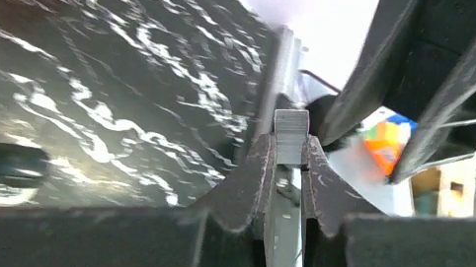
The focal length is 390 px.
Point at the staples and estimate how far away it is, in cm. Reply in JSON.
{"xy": [290, 130], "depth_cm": 14.6}
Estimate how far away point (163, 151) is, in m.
0.475
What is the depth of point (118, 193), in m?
0.407
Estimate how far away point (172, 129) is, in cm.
50.1
